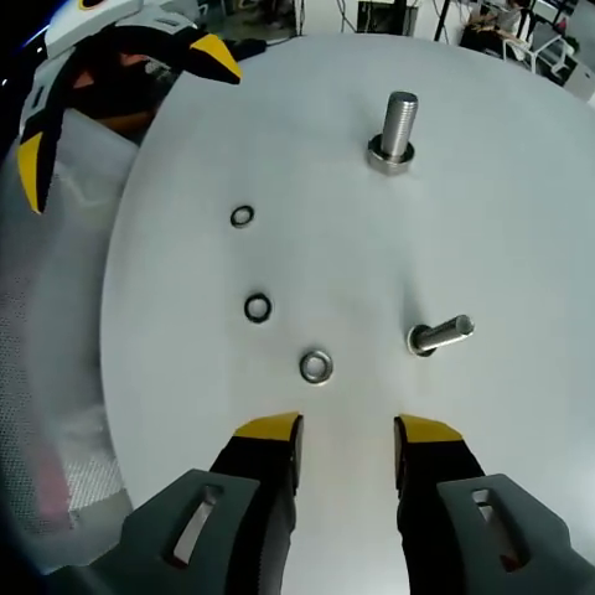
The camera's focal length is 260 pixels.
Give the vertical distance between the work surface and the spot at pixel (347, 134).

approx. 0mm

